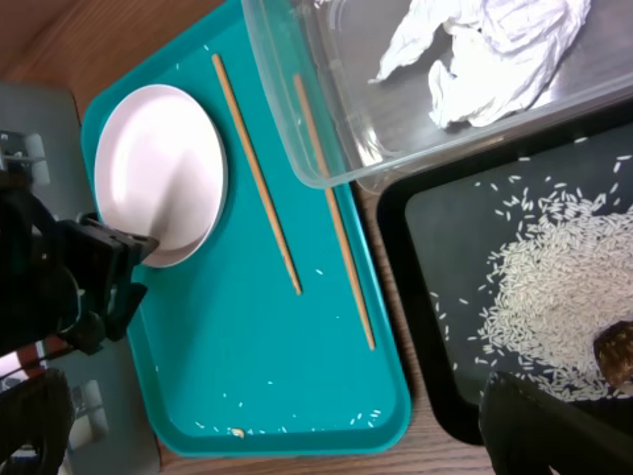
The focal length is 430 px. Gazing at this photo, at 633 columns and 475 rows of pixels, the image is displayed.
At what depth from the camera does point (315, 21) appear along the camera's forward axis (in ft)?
1.166

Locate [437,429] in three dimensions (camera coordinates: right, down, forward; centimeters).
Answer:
(9.3, 15.0, 34.4)

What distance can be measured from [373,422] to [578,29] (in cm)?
31.5

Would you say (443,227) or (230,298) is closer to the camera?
(443,227)

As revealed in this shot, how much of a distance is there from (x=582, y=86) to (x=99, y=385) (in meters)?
0.506

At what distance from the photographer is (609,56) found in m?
0.275

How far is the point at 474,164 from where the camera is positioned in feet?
1.036

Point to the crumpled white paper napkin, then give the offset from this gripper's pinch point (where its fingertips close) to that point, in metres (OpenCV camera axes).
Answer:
[483,54], offset (0.116, -0.151, 0.189)

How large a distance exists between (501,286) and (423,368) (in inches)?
3.29

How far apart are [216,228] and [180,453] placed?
0.248 m

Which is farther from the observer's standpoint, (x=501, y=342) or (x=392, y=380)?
(x=392, y=380)

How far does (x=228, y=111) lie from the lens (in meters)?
0.404

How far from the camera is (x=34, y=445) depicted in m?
0.077

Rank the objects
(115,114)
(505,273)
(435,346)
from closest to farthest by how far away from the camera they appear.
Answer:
(505,273), (435,346), (115,114)

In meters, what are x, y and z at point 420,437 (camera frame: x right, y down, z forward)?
(0.082, 0.159, 0.350)

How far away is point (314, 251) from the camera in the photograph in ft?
1.240

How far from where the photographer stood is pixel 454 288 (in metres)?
0.331

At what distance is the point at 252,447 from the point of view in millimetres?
413
